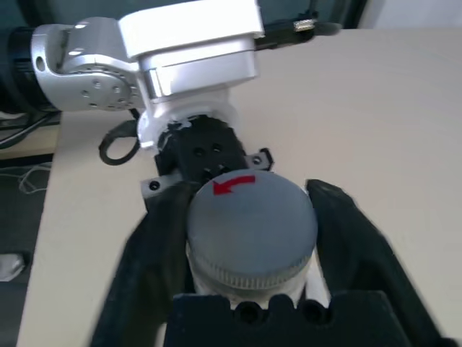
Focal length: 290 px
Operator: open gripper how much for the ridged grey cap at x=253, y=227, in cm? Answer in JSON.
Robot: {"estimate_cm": 4.5}
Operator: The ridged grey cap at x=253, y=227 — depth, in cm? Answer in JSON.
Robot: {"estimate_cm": 9.8}
